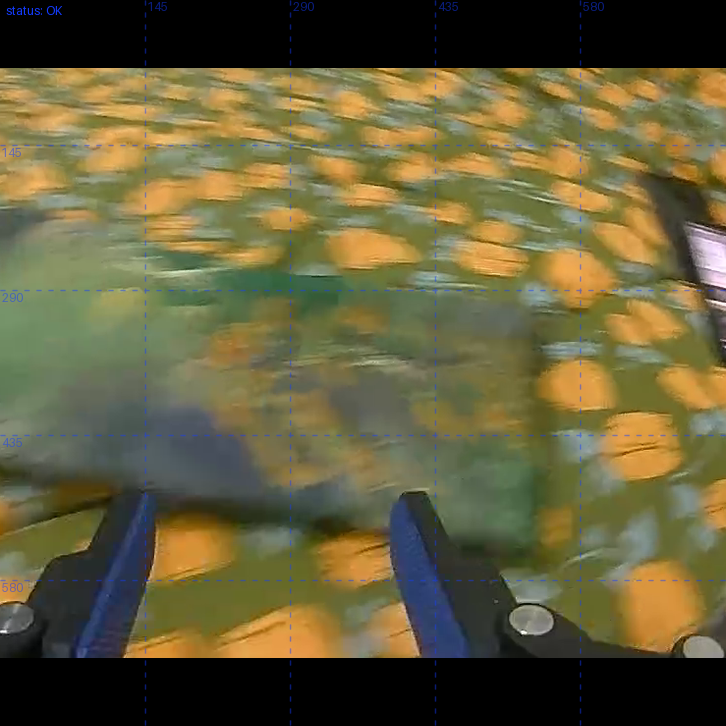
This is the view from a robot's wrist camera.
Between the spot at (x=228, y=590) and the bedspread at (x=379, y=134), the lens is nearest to the spot at (x=228, y=590).
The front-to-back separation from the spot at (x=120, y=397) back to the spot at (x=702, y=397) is 6.6 cm.
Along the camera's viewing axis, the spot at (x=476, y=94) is 57.6 cm out.
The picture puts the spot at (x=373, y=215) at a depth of 41.3 cm.
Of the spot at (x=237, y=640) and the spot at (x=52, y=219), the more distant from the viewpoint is the spot at (x=52, y=219).
